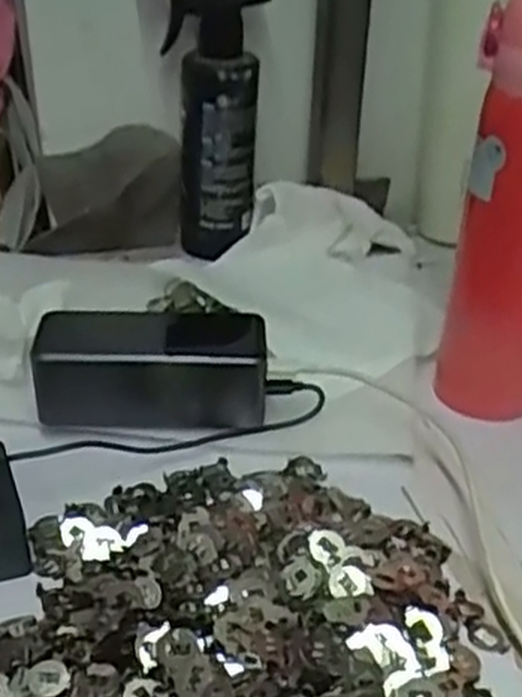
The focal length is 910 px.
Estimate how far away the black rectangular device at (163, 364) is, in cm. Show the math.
Edge pixels: (31, 369), (267, 369)
True size ≈ 13.6 cm
Size in pixels = 267 - 31 = 236 px
Depth = focal length * true size / size in pixels = 910 * 13.6 / 236 = 52.4 cm
